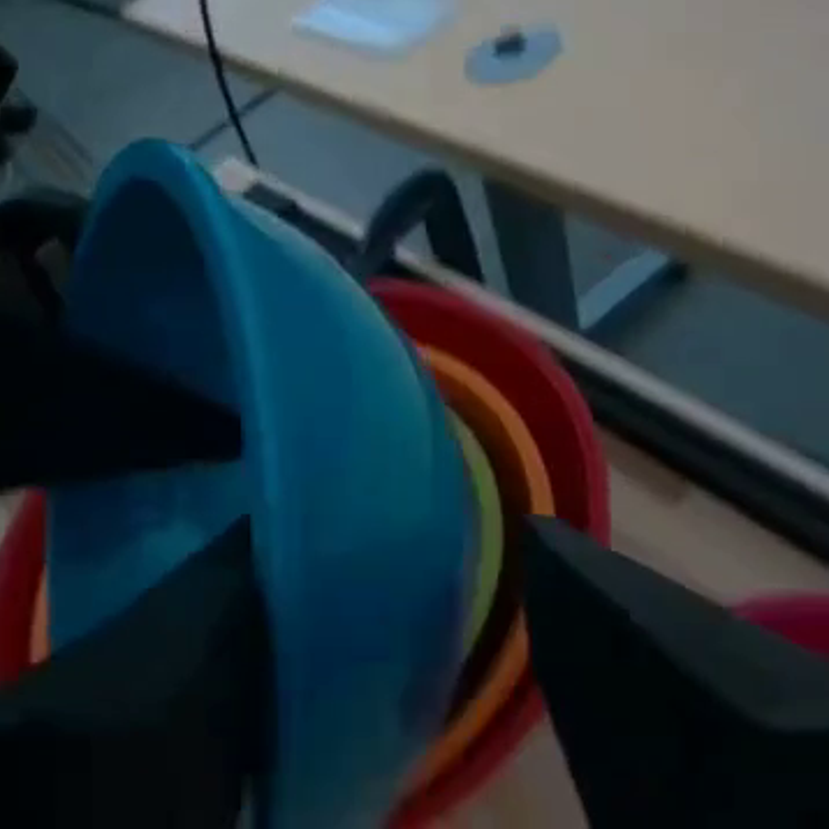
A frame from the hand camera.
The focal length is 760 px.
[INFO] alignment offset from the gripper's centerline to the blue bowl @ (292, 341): 0.014 metres left and 0.032 metres up
